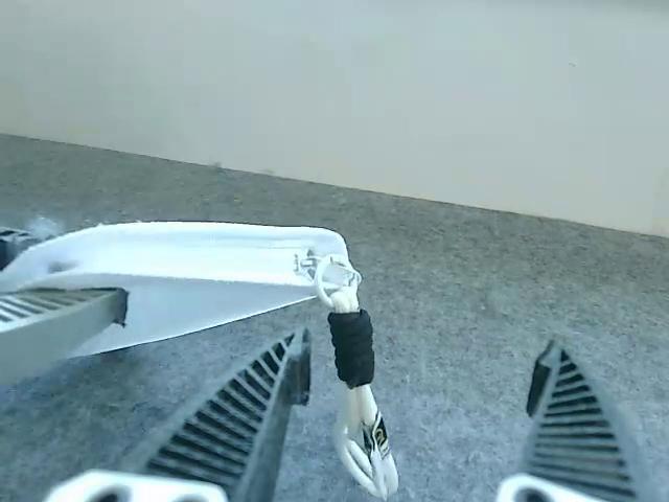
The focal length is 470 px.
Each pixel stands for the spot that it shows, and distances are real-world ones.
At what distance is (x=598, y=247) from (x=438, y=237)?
15.5 centimetres

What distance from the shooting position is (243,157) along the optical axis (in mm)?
543

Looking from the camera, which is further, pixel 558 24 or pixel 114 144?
pixel 114 144

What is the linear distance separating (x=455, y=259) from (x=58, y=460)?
33.2 cm

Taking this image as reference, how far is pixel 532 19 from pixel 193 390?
15.61 inches

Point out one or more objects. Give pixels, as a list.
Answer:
- pouch (200, 267)

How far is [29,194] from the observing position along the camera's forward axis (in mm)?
485

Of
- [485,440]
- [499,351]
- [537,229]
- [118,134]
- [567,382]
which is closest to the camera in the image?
[567,382]

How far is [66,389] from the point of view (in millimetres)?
301

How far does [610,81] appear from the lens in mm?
414

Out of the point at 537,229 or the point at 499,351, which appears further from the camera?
the point at 537,229

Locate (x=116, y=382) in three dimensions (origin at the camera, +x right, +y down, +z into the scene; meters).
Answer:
(-0.149, 0.085, 0.307)

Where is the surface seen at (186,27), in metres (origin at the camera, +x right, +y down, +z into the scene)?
(-0.161, -0.225, 0.476)

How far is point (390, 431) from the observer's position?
290 millimetres

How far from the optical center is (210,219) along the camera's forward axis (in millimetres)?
468

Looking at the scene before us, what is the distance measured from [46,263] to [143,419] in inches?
6.51

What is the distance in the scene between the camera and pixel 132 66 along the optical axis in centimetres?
51.0

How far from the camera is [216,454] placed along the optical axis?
8.2cm
